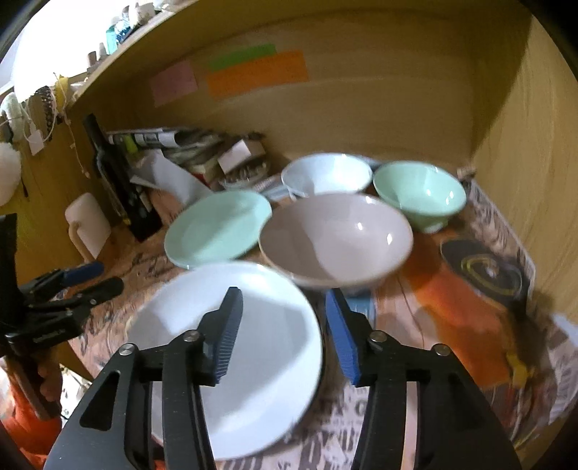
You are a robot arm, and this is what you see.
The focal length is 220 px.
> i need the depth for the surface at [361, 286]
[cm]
16.8 cm
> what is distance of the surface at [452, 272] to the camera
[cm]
20.2 cm
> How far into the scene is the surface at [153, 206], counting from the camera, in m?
0.397 m
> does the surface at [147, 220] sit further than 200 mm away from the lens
Yes
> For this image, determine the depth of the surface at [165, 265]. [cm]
31.2 cm
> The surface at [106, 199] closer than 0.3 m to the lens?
No
